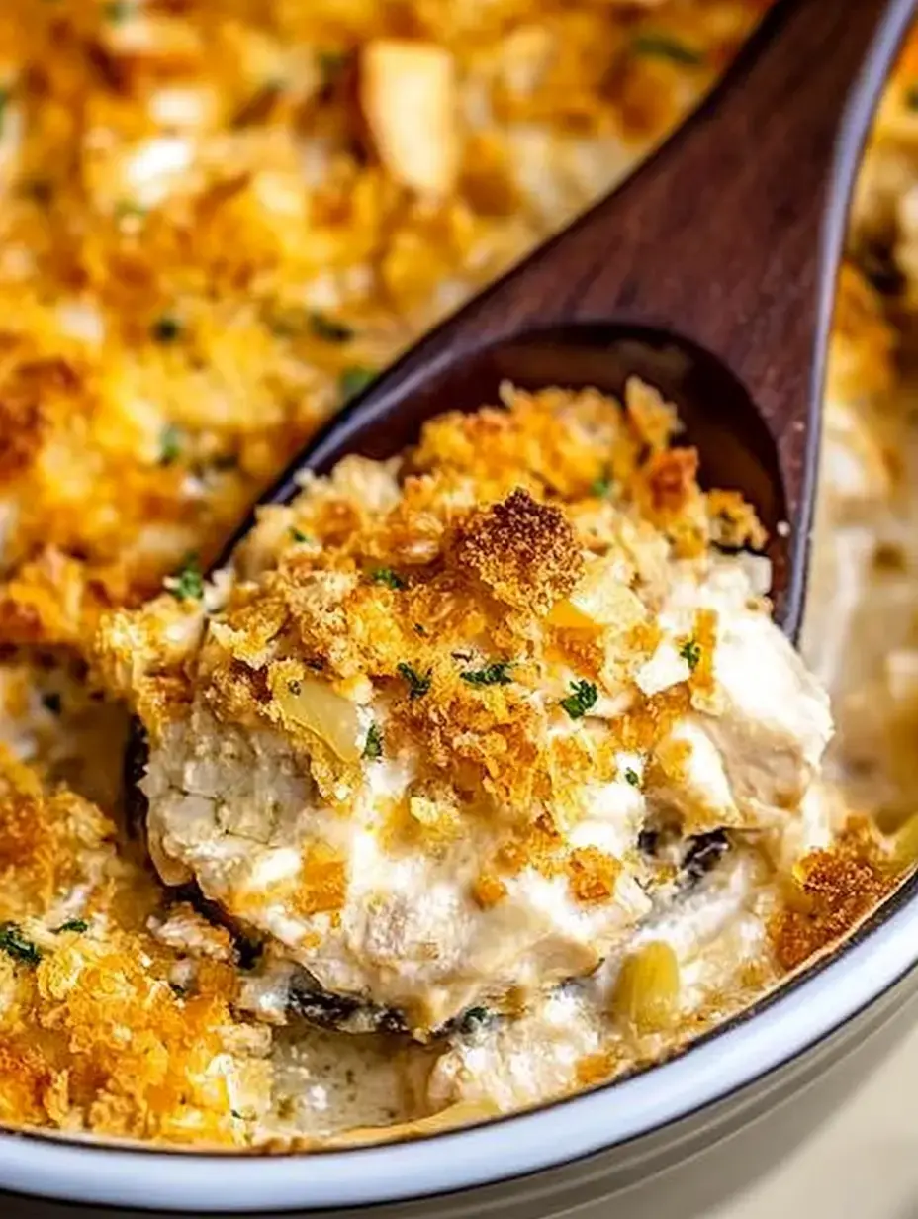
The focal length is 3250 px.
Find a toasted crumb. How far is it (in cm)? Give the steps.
Pixel: (522, 552)
Endpoints: (471, 519), (573, 585)
Span in the image = √((573 - 471)² + (585 - 519)²) = 121 px
Actual span ≈ 1.2 cm
Distance = focal length × actual span / span in the image = 3250 × 1.2 / 121 = 32.2 cm
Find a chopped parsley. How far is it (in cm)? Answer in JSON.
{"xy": [666, 48], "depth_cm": 40.9}
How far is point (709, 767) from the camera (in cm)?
31.8
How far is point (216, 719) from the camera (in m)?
0.315
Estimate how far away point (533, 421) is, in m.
0.354
